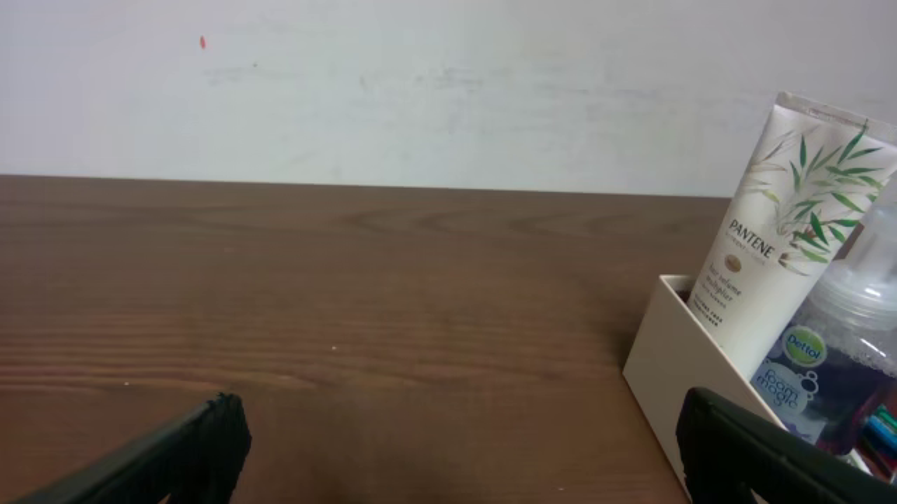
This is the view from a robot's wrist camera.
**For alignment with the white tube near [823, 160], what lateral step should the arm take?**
right by 176 mm

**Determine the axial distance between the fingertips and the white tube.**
140 mm

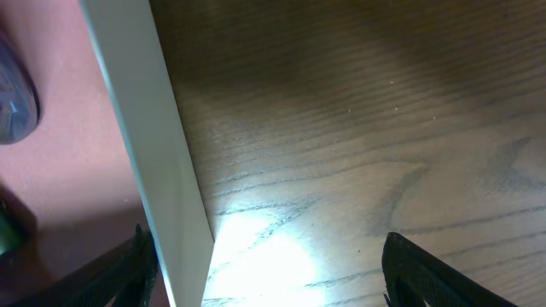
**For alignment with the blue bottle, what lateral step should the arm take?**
left by 143 mm

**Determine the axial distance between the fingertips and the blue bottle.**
79 mm

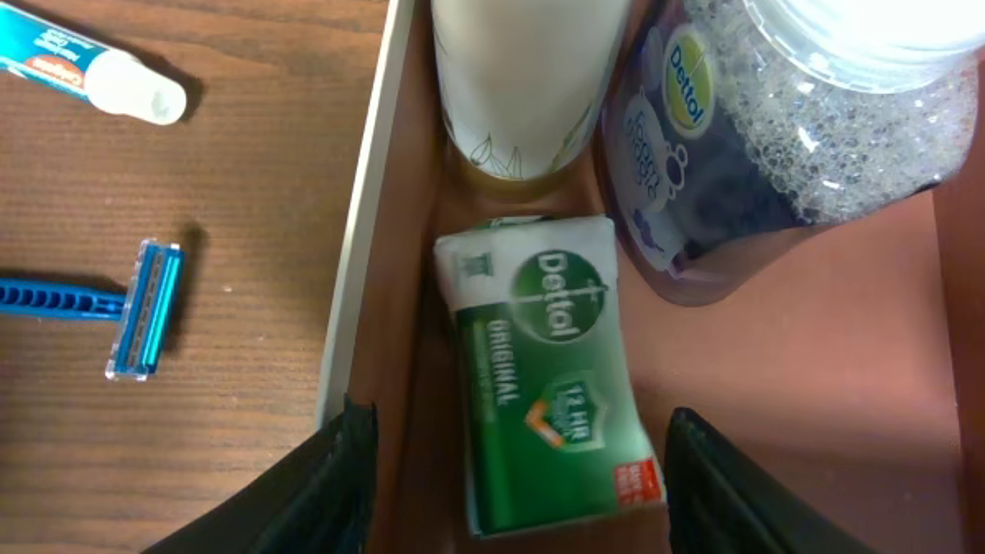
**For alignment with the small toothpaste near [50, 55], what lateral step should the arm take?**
left by 160 mm

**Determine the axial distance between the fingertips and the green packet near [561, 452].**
39 mm

